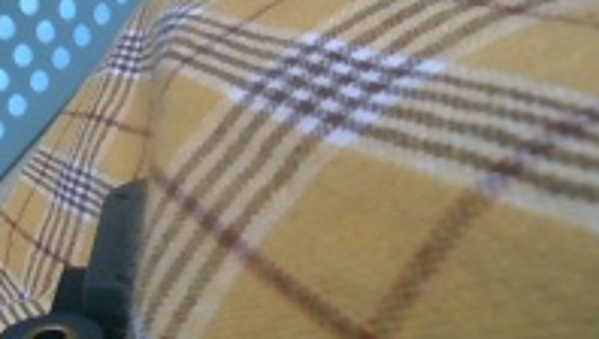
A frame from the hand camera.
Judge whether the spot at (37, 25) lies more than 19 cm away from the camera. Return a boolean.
true
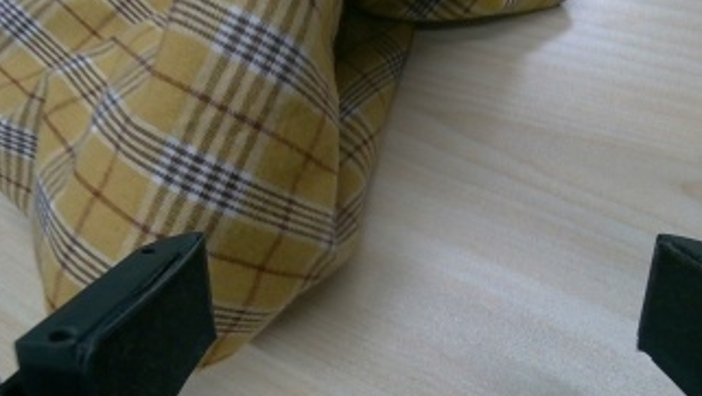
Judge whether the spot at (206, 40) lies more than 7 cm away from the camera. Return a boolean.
true
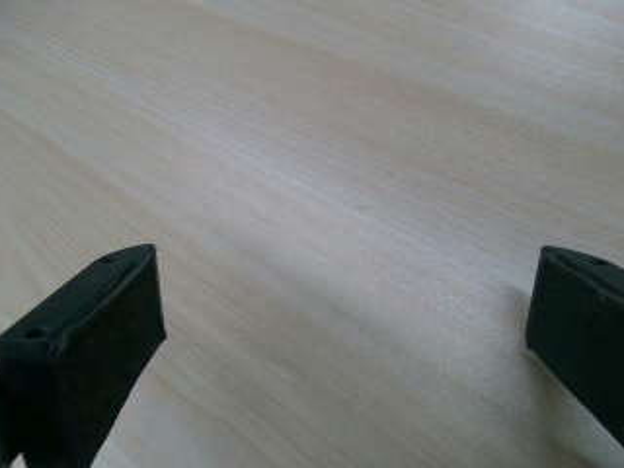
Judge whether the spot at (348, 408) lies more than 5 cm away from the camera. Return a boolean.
true
